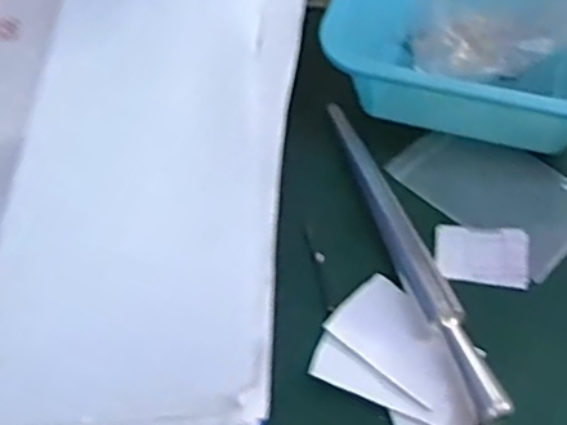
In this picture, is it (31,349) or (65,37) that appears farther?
(65,37)

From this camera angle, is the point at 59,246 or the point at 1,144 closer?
the point at 59,246

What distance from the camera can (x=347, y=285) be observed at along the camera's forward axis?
45.3cm

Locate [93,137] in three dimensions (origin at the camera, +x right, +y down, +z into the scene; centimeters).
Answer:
(-9.0, -3.7, 39.2)

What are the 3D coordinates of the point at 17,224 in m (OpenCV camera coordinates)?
(-0.118, 0.005, 0.375)

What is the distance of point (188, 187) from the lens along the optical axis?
1.199 ft

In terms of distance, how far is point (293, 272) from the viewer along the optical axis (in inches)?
18.11

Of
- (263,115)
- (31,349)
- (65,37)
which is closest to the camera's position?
(31,349)

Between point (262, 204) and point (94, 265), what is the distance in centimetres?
7.6

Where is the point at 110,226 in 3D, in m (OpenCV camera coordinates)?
(-0.076, 0.005, 0.365)

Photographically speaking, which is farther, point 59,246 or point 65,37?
point 65,37

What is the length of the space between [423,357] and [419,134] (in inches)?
6.44

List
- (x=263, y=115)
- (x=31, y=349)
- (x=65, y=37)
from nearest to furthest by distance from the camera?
(x=31, y=349) → (x=263, y=115) → (x=65, y=37)

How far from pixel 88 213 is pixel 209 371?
0.346 feet

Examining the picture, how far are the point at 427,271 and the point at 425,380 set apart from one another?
0.197 ft

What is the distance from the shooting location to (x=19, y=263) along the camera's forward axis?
36.3cm

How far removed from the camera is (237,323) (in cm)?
32.0

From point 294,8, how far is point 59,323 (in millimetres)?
203

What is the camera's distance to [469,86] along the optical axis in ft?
1.440

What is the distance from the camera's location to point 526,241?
1.499 feet

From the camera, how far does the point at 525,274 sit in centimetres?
44.5

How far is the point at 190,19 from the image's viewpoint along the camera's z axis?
16.86 inches

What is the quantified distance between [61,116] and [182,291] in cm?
12.3
